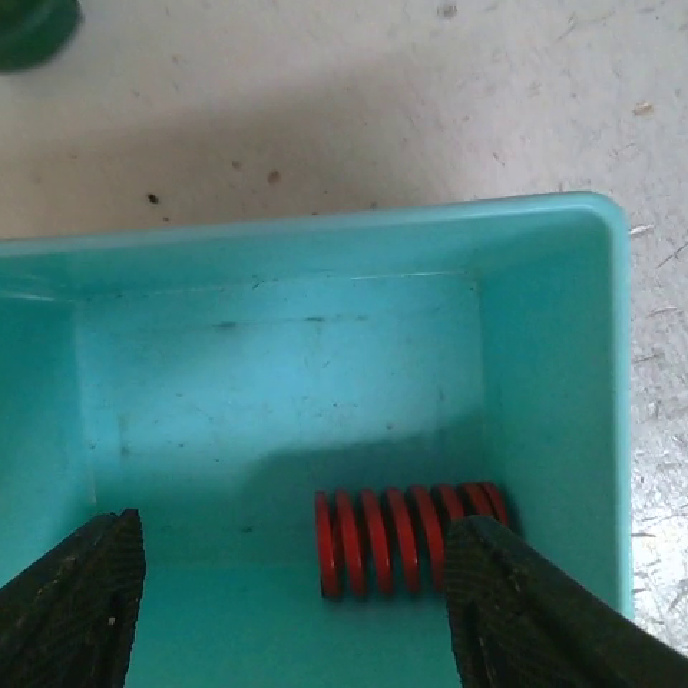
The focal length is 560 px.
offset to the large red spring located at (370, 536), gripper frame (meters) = 0.02 to the right, then 0.04 down, then 0.04 forward
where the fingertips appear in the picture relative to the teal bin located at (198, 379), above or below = below
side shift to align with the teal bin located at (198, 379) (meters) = 0.03 to the left
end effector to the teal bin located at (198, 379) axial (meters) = 0.08
